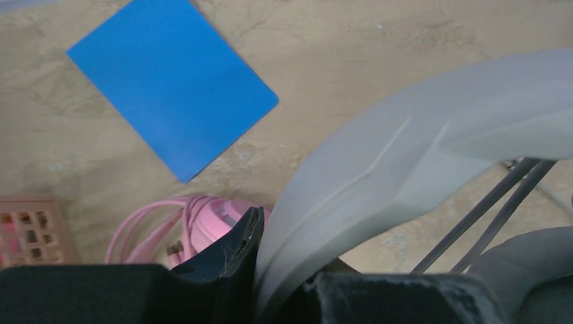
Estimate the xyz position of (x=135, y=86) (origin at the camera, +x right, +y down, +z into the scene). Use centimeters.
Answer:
(-19.6, -9.9, 36.4)

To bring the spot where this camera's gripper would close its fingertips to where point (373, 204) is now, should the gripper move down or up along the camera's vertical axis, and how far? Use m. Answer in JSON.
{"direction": "up", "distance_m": 0.017}

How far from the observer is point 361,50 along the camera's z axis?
38.1cm

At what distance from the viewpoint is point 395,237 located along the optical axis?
351 millimetres

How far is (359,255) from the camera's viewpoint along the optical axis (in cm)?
34.9

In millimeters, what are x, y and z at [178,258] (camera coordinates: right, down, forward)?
(-134, 111, 342)

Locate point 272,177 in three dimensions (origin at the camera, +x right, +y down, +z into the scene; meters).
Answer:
(-0.023, 0.015, 0.361)

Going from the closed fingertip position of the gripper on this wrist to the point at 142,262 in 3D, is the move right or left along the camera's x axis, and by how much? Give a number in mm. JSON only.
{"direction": "left", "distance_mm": 158}

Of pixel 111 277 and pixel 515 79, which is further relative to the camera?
pixel 515 79

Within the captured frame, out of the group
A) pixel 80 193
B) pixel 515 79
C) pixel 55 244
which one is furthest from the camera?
pixel 80 193

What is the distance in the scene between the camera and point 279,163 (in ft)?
1.190

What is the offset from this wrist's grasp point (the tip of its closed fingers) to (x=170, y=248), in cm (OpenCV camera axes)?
(-13.7, 7.6, 20.0)

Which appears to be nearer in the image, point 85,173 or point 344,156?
point 344,156

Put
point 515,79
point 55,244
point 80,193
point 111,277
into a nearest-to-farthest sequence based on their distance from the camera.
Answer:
point 111,277 < point 515,79 < point 55,244 < point 80,193

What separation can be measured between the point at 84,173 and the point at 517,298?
434mm

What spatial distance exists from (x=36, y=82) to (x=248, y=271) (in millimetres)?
458

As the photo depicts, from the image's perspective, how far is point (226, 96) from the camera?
36.8 centimetres

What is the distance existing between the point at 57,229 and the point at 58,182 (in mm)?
60

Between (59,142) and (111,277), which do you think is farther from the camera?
(59,142)

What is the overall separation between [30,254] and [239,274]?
0.344 metres

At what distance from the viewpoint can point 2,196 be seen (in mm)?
291

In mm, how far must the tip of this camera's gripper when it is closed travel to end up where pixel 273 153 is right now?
220

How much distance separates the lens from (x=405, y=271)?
0.346 m

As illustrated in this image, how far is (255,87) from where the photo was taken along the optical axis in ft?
1.217

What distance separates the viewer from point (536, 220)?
0.353m

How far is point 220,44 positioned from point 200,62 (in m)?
0.035

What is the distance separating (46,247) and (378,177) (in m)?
0.395
